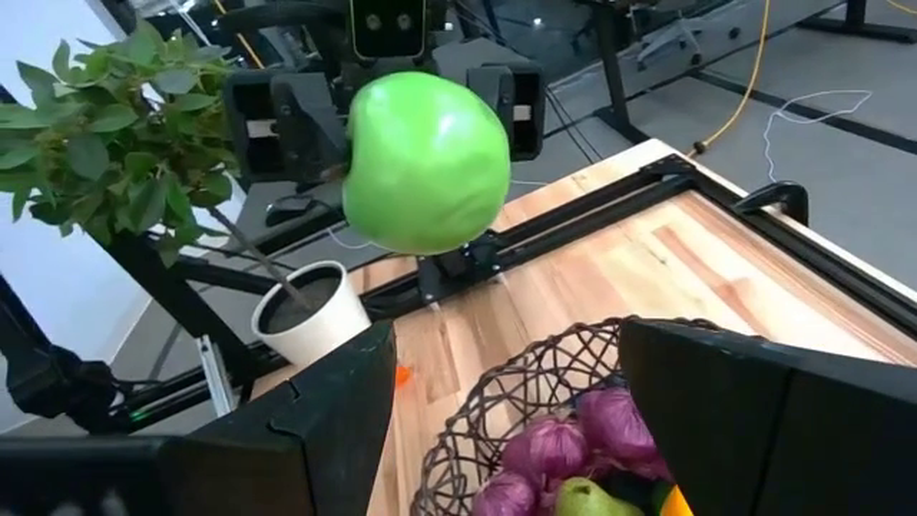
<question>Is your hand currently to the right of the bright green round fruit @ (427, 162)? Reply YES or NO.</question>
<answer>YES.</answer>
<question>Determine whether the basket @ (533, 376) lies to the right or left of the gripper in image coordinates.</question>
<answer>Right.</answer>
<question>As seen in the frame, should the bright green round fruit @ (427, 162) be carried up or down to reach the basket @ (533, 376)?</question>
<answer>Down.</answer>
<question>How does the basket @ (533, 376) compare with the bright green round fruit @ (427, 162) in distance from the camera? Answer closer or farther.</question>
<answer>Farther.</answer>
